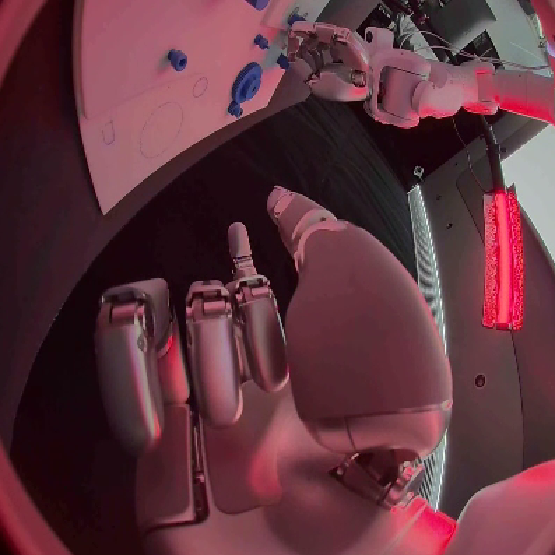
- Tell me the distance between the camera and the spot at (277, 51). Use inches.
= 9.2
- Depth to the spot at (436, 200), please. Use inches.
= 68.8
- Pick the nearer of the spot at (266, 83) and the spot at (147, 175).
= spot at (147, 175)
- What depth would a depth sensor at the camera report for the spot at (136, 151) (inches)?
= 6.2
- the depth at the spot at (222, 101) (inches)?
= 9.2
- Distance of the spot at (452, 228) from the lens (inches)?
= 54.9
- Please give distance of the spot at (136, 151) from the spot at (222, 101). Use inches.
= 5.9
